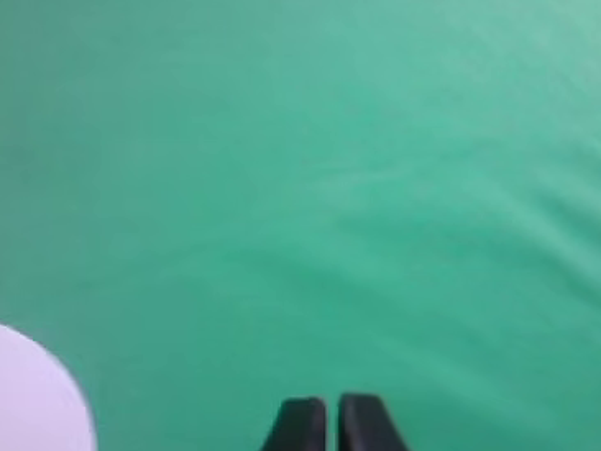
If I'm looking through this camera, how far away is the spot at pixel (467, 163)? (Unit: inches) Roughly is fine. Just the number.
14

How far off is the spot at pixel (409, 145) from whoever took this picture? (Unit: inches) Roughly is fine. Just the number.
14

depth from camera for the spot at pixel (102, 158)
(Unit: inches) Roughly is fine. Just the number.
14

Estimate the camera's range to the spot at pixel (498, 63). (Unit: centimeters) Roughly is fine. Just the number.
38

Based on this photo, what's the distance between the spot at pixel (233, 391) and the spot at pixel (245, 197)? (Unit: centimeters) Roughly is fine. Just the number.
8

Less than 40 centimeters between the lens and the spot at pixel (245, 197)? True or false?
true

